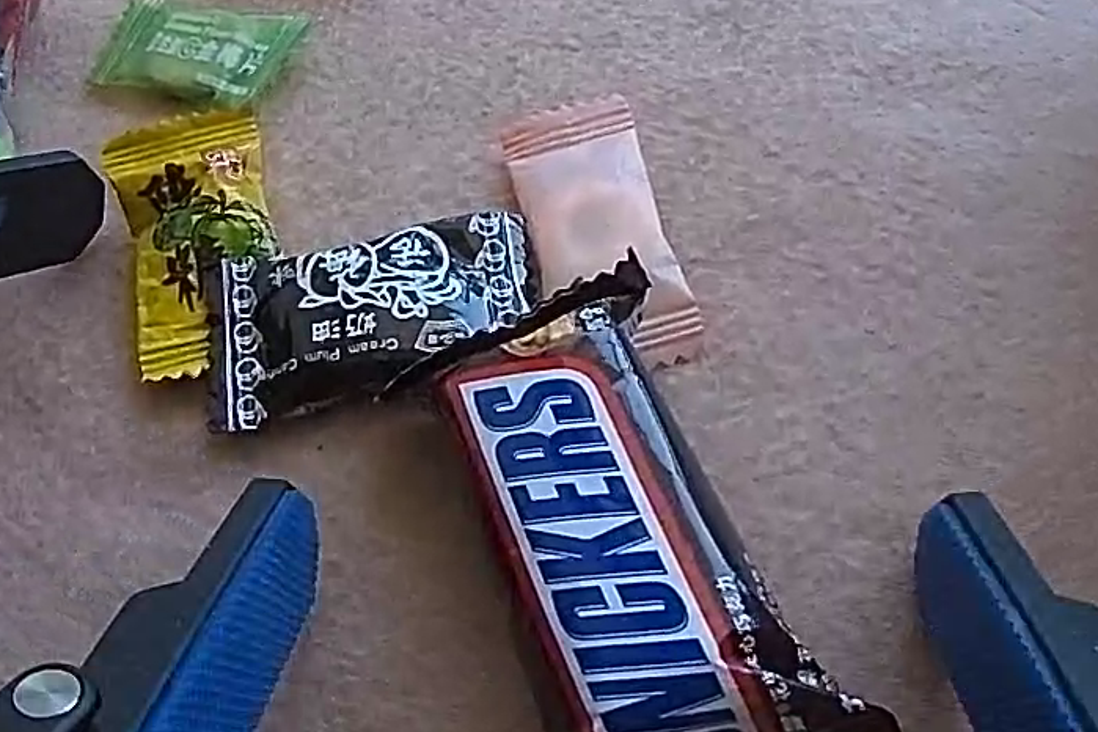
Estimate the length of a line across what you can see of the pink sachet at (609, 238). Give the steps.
Physical span ≈ 2.0 cm
Endpoints: (539, 263), (662, 220)
Span in pixels = sqrt((662 - 539)^2 + (263 - 220)^2) = 130 px
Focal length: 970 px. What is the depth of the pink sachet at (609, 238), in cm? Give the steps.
Depth = focal length * physical span / span in pixels = 970 * 2.0 / 130 = 14.9 cm
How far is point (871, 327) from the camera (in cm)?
14.1
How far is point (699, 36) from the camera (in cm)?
18.0
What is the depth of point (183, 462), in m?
0.13
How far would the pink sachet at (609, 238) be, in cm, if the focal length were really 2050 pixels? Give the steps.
Depth = focal length * physical span / span in pixels = 2050 * 2.0 / 130 = 31.5 cm
